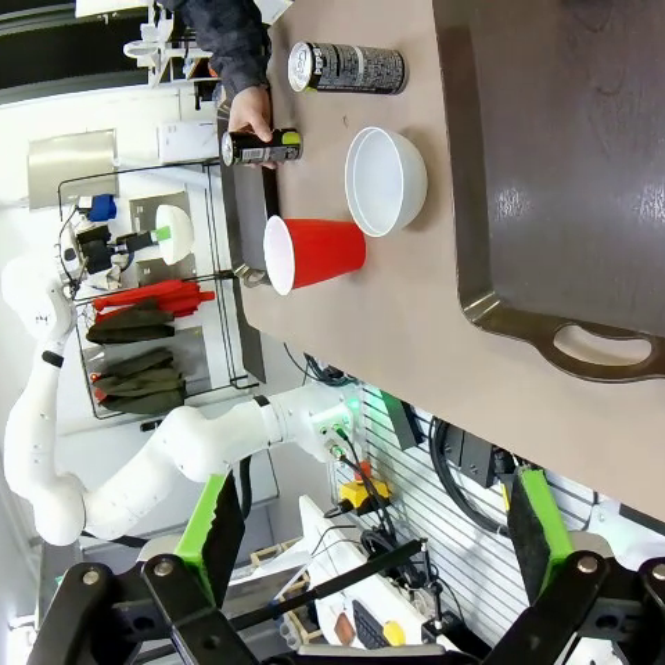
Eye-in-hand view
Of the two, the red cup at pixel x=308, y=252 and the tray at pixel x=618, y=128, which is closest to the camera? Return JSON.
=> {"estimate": "tray"}
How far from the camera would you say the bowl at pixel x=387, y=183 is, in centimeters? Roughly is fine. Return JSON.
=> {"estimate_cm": 54}
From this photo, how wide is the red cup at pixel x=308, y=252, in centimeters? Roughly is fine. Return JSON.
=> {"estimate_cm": 8}
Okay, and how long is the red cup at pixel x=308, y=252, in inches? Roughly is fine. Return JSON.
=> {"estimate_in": 5}
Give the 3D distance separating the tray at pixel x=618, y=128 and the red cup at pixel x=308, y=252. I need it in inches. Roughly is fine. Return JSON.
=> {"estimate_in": 15}
